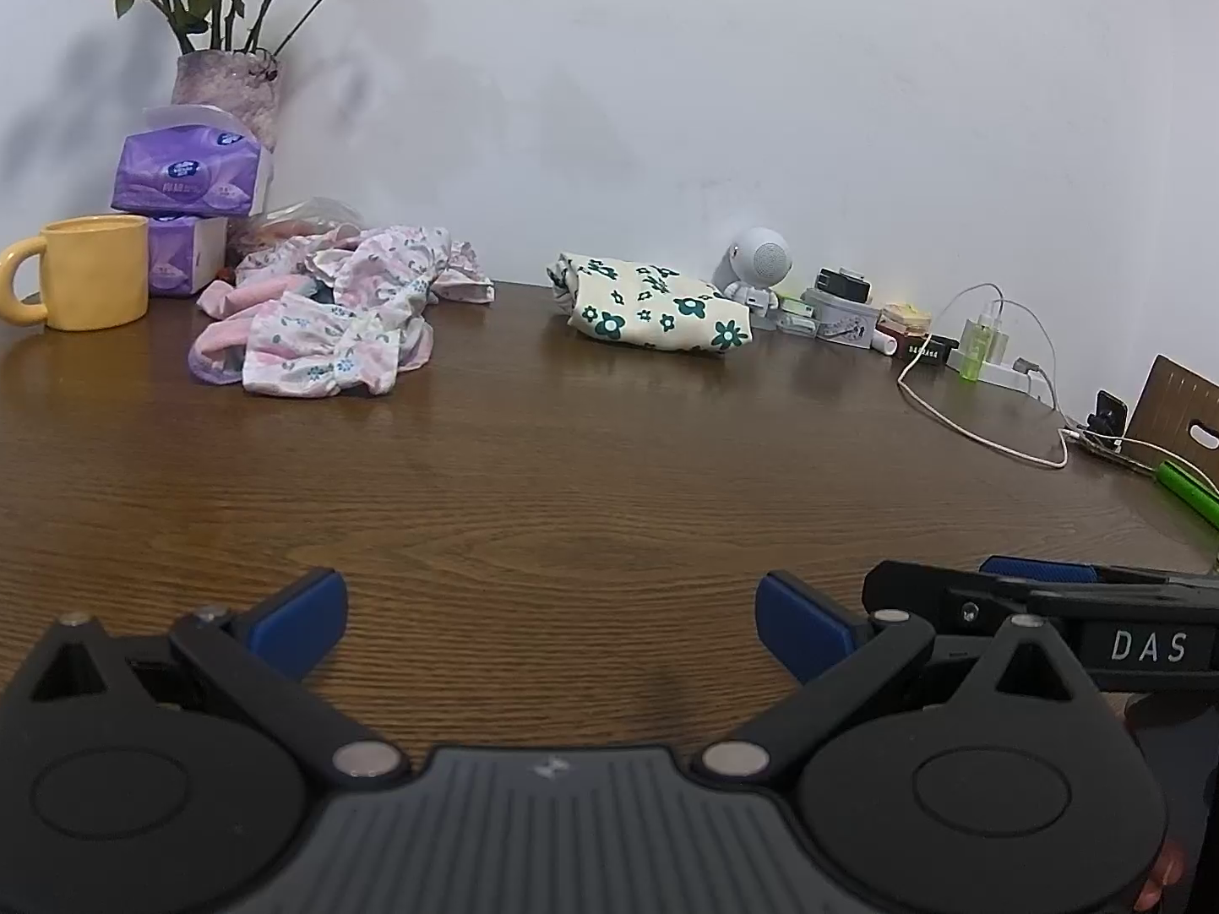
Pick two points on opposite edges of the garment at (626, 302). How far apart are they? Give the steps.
Physical size ≈ 19.1 cm
Edges: (554, 292), (748, 320)
Size in the image = √((748 − 554)² + (320 − 292)²) = 196 px
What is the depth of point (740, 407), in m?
0.45
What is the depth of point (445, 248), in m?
0.44
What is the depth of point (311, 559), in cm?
20.9
